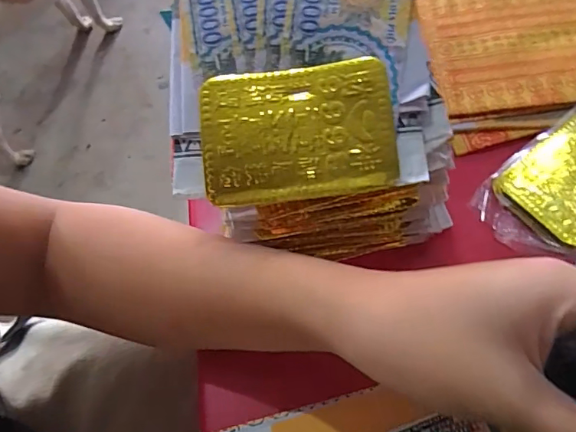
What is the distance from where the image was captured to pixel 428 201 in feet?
0.85

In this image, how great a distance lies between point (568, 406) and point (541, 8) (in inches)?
13.20

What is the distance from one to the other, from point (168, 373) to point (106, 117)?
0.87 m

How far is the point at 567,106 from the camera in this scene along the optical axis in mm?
328

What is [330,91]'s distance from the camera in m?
0.23

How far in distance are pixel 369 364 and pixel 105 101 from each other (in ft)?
3.57

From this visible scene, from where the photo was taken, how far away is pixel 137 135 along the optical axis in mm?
1069

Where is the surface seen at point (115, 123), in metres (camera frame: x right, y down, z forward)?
(-0.380, -0.205, 1.087)

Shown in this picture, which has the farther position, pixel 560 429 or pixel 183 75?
pixel 183 75

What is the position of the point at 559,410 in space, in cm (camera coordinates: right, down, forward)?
(8.8, 6.3, 14.9)

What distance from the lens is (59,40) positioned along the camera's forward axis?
128.7cm

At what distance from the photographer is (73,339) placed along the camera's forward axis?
383 mm

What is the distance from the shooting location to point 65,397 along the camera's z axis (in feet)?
1.19

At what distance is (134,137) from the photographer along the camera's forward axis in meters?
1.07

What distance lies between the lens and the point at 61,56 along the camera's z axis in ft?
4.04

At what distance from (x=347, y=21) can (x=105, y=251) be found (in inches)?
7.00

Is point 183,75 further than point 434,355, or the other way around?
point 183,75

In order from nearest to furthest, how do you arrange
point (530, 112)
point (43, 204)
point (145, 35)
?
point (43, 204)
point (530, 112)
point (145, 35)

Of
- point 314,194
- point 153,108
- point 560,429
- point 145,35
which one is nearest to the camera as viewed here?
point 560,429

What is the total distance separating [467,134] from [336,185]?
0.16 metres

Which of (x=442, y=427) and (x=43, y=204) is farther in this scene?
(x=43, y=204)

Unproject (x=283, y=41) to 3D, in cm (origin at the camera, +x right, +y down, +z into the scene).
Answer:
(-0.2, -8.8, 24.2)

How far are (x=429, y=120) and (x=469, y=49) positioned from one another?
0.564ft
